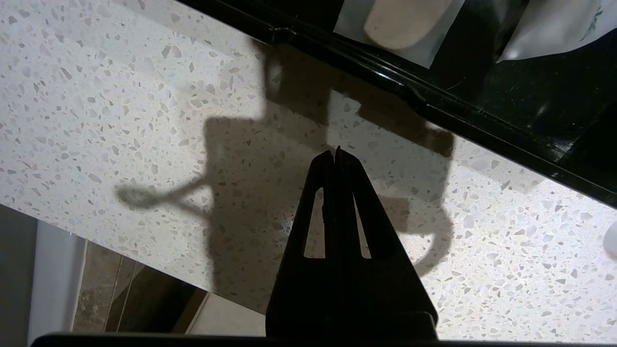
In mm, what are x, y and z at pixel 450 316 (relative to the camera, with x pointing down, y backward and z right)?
(82, -180, 83)

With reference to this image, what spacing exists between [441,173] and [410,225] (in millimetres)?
31

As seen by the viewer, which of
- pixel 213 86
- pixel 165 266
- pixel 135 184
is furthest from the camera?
pixel 165 266

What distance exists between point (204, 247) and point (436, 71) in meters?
0.149

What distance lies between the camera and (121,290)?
24.06 inches

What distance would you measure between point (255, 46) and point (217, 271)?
12.8cm

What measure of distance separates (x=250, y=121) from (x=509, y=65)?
10.8 cm

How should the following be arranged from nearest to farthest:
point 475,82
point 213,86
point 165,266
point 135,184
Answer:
point 475,82, point 213,86, point 135,184, point 165,266

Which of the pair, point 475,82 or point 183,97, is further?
point 183,97

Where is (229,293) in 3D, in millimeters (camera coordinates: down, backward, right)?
(72, -193, -48)

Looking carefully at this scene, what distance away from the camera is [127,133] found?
15.8 centimetres

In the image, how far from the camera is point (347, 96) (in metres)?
0.139

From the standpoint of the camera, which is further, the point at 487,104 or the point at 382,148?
the point at 382,148

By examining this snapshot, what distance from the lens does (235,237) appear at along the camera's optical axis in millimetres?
176

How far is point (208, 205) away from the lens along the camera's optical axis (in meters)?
0.170

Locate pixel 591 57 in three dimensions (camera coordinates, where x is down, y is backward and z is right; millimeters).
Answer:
(-42, -111, 101)

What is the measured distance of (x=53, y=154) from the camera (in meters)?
0.169

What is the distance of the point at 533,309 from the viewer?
17.1cm

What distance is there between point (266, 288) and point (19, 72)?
0.169 meters

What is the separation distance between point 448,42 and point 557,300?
0.502 feet

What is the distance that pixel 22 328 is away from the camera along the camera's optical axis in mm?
634

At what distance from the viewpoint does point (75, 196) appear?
17.8 centimetres

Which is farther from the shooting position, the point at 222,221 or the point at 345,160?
the point at 222,221
